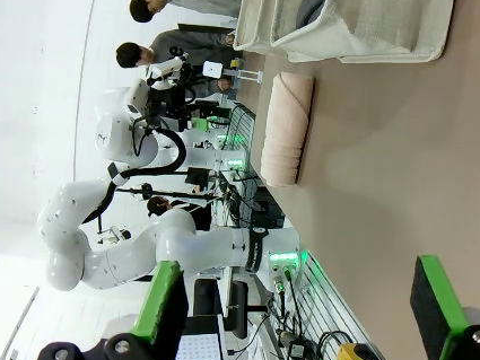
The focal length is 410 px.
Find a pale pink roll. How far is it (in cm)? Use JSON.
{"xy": [290, 103], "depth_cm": 72.4}
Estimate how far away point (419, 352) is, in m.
0.359
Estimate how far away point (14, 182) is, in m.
4.102
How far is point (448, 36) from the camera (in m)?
0.373
